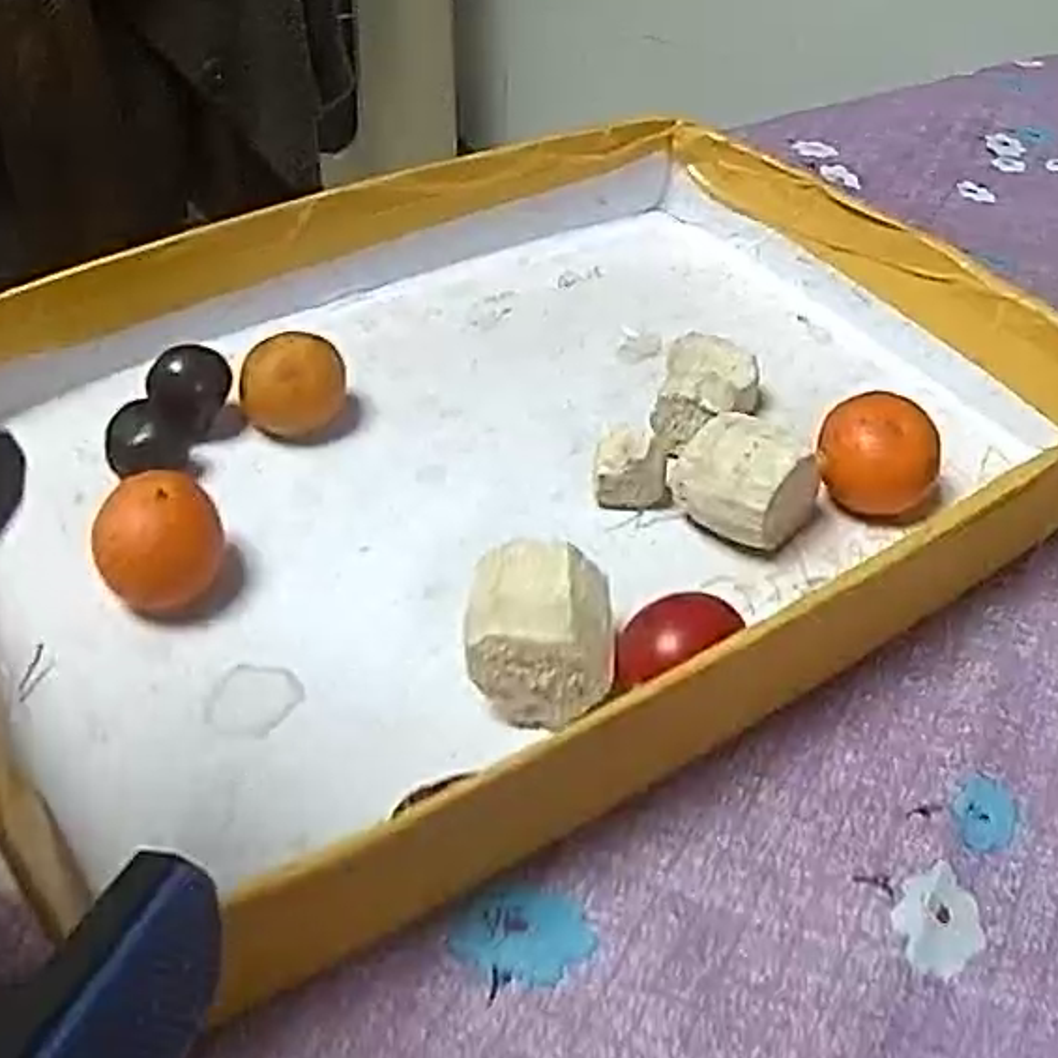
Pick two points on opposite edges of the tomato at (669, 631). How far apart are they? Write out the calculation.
True size ≈ 2.6 cm
Edges: (617, 658), (726, 603)
Size in the image = √((726 - 617)² + (658 - 603)²) = 122 px
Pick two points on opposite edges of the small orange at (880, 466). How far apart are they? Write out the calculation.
True size ≈ 3.4 cm
Edges: (880, 392), (880, 519)
Size in the image = 519 - 392 = 127 px
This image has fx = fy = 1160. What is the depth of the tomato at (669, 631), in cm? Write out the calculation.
Distance from the camera = focal length × true size / size in the image = 1160 × 2.6 / 122 = 24.7 cm
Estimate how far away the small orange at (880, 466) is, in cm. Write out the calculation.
Distance from the camera = focal length × true size / size in the image = 1160 × 3.4 / 127 = 31.1 cm
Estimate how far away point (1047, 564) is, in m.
0.305
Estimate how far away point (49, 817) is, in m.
0.208
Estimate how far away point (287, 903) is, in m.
0.173
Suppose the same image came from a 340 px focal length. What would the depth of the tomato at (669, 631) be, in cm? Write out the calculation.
Distance from the camera = focal length × true size / size in the image = 340 × 2.6 / 122 = 7.2 cm
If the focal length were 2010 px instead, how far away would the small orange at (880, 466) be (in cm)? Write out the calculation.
Distance from the camera = focal length × true size / size in the image = 2010 × 3.4 / 127 = 53.8 cm
